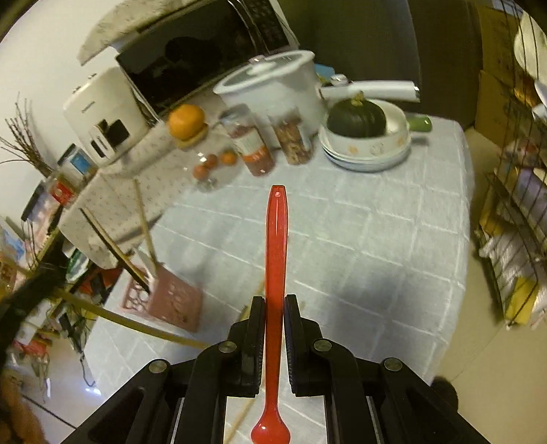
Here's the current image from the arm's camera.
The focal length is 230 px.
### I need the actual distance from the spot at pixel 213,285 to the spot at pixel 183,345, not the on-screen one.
4in

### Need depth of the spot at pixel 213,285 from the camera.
14in

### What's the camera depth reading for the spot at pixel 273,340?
4in

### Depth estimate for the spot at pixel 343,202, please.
14in

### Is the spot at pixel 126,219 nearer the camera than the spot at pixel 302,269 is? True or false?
false

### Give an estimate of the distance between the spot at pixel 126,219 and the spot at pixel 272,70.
26in

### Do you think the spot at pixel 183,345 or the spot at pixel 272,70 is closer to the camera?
the spot at pixel 183,345

